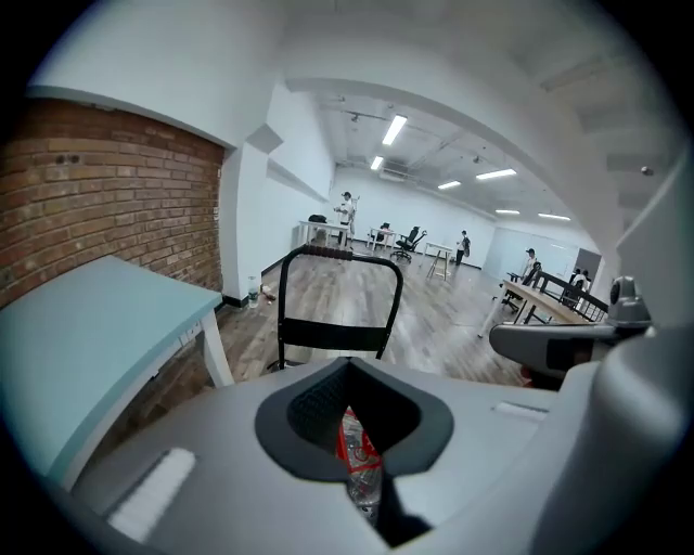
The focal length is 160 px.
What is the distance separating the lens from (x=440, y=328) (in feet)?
5.497

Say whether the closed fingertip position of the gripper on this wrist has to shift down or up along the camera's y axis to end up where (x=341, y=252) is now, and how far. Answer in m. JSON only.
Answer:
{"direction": "up", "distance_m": 0.150}

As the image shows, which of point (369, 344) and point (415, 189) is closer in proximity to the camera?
point (369, 344)

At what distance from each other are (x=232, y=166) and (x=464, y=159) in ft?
17.726

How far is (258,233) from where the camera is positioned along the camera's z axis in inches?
58.21

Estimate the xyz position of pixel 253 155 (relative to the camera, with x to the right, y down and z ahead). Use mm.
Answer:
(-779, -1021, 1067)

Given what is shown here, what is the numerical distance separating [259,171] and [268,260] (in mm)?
1283

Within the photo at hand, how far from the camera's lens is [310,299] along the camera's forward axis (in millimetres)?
1821

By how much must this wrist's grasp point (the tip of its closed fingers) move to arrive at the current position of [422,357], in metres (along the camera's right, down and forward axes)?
(0.640, 0.631, 1.132)

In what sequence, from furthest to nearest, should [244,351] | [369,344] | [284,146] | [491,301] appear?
[491,301] → [284,146] → [244,351] → [369,344]

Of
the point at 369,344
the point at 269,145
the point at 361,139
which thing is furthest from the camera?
the point at 361,139

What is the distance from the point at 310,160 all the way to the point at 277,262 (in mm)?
2065

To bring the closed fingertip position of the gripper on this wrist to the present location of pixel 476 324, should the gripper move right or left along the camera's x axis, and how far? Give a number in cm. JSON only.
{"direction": "right", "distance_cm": 178.6}

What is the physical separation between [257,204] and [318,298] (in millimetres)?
1181

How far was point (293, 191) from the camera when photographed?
8.485 ft

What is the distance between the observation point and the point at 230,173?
98.8cm

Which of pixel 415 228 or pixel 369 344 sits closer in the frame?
pixel 369 344

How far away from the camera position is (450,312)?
2.086 meters

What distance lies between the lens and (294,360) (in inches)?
40.02

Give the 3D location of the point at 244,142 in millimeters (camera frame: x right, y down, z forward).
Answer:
(-775, -1028, 909)

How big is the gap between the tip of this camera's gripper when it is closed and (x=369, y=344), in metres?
0.662

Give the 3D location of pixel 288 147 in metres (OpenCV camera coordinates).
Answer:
(-0.757, -1.709, 1.754)

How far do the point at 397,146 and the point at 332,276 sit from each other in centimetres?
430.3

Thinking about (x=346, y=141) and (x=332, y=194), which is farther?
(x=332, y=194)

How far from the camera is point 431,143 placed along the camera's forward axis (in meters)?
3.218

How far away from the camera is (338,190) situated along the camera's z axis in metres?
5.488

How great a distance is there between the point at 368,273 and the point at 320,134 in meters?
3.166
